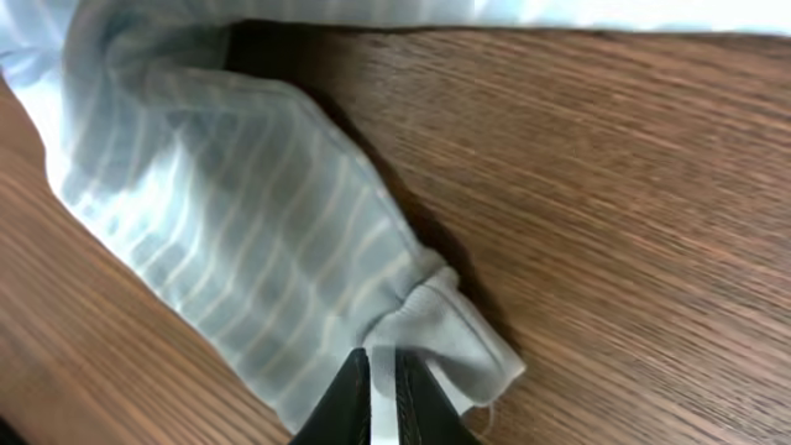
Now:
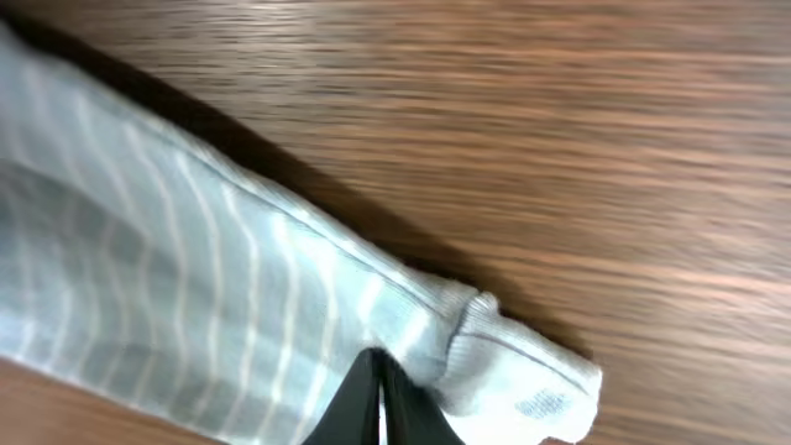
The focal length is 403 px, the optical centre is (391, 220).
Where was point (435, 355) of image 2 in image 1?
moved
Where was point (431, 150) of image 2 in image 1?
[609, 287]
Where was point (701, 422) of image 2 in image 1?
out of view
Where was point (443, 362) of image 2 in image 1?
moved
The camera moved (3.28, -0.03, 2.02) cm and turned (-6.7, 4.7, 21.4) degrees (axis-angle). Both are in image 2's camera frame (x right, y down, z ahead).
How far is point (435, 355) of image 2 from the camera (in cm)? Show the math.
Match in image 1: it moved, so can't triangulate
Depth by eye ≈ 8.2 cm
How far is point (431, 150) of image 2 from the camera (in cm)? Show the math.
Match in image 1: (609, 287)
Lens distortion: small
Without the rotation = (609, 287) rotated by (6.7, -4.7, -21.4) degrees = (569, 164)
Parallax in x = 569 - 431 = 138 px
Pixels from centre = 569 - 391 = 178 px
Depth = (focal length · move right - pixels from centre · move ahead) / parallax = (403 · 3.28 - 178 · 2.02) / 138 = (1321.84 - 359.56) / 138 = 962.28 / 138 = 7.0 cm
